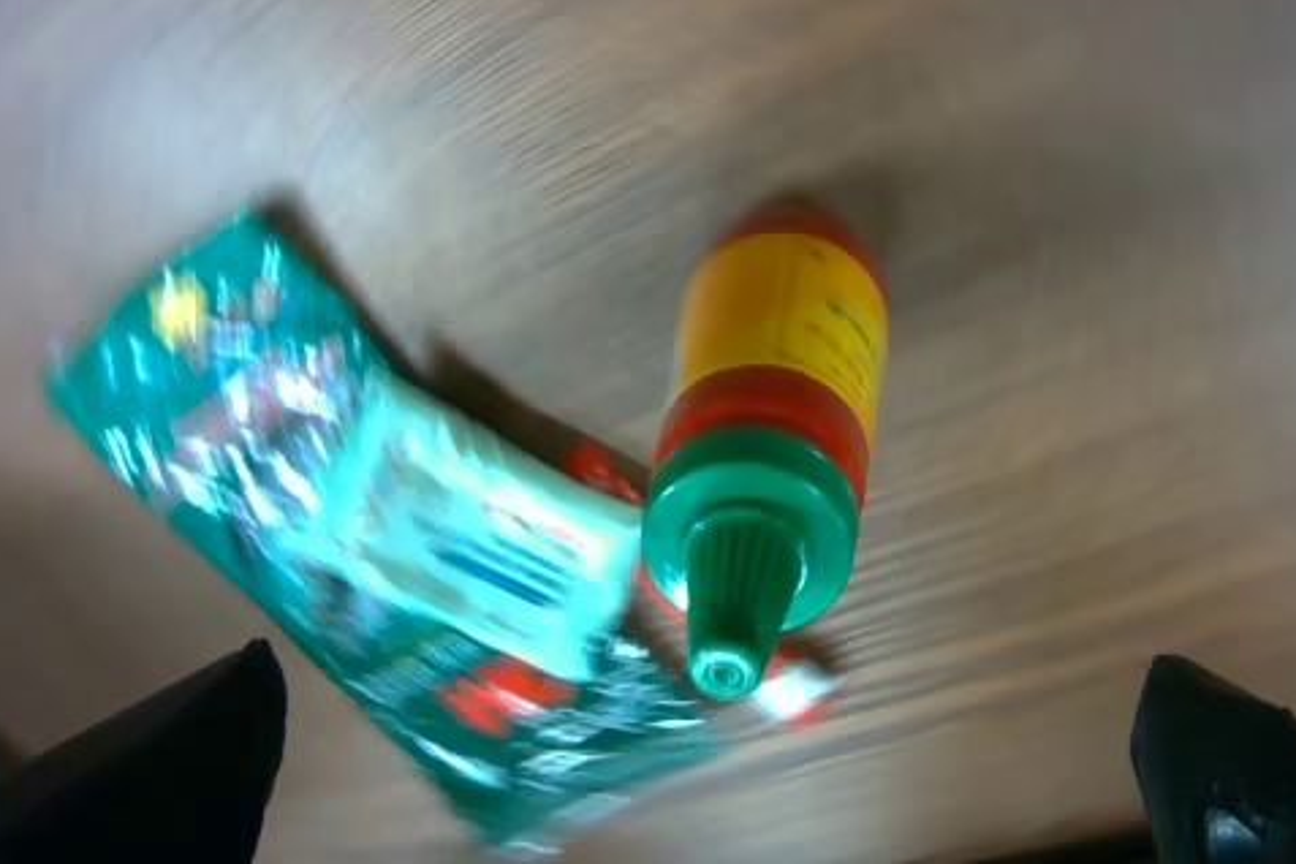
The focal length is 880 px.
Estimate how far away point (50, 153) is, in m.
0.321
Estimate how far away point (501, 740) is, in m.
0.395
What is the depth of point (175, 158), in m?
0.314
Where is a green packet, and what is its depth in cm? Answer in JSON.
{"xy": [365, 509], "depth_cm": 31.5}
